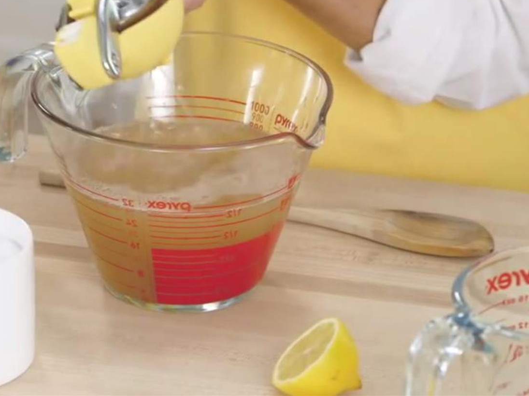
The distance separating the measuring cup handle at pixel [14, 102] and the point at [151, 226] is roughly 9.8 cm.
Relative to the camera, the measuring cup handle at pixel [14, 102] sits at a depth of 88.8 cm.
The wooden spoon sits 97.4 cm from the camera.
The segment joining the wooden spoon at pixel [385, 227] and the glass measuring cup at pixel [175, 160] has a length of 17.3 cm.
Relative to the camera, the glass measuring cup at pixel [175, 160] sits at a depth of 85.7 cm.
